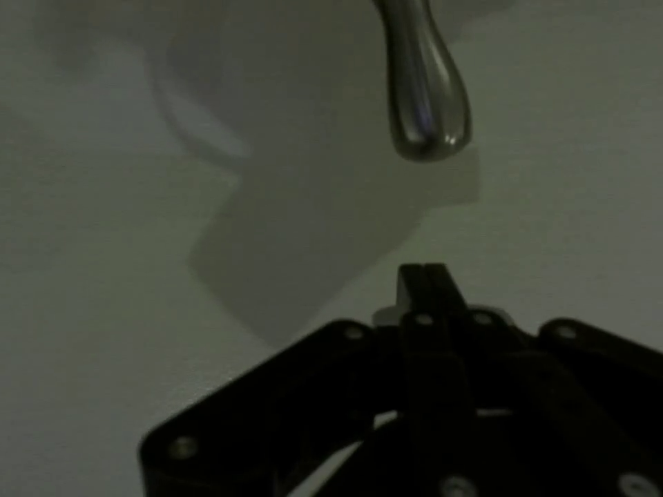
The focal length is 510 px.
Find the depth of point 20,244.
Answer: 26.0 centimetres
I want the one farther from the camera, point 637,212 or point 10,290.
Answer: point 637,212
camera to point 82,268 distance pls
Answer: 26.4 centimetres
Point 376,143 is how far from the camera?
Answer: 28.4 centimetres
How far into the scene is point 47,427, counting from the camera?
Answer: 26.6 centimetres
